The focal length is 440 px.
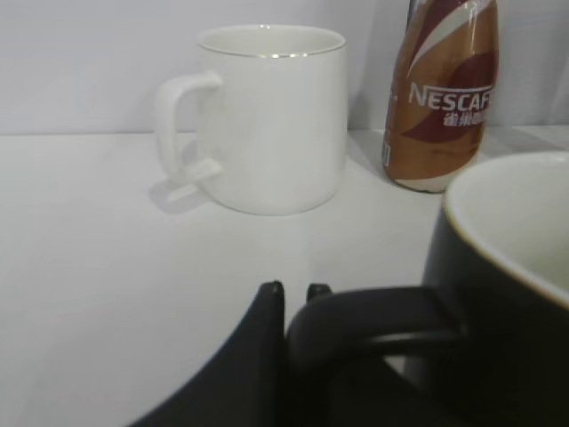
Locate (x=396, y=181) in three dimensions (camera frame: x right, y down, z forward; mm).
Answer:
(70, -11, 275)

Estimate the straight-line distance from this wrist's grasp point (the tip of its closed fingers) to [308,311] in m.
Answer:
0.037

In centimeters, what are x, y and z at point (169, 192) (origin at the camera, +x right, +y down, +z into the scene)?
(-6.9, -0.4, 26.3)

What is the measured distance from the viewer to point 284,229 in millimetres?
232

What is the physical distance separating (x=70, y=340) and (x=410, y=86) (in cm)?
20.6

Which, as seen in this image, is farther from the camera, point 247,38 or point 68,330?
point 247,38

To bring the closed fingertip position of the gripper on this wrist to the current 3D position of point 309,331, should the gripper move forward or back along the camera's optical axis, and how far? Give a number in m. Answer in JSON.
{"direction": "back", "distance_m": 0.041}

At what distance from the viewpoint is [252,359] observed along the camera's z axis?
0.263ft

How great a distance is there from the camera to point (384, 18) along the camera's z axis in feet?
1.055

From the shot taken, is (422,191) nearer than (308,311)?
No

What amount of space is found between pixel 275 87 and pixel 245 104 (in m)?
0.017

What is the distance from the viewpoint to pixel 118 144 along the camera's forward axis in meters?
0.321

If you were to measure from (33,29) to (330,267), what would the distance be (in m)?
0.263

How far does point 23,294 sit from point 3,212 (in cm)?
7.7

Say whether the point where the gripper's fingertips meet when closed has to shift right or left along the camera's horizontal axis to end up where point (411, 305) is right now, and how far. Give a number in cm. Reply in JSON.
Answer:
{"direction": "right", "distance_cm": 2.1}

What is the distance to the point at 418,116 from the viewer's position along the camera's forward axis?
24.7 cm

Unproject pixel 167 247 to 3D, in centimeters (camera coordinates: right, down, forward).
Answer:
(-5.8, 2.4, 21.6)

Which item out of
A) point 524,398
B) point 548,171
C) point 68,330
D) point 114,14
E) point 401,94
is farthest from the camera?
point 114,14

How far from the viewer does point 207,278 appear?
19.7cm

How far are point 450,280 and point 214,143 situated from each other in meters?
0.171

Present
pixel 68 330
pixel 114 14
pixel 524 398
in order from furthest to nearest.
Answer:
pixel 114 14 → pixel 68 330 → pixel 524 398

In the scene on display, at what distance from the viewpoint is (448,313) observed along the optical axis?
3.07 inches

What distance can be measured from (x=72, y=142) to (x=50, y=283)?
160 mm

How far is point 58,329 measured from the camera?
170mm

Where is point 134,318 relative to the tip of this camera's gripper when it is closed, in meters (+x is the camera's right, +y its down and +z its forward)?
(-0.062, 0.016, 0.055)

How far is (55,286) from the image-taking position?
0.627 ft

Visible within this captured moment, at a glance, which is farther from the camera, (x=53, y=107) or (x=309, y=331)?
(x=53, y=107)
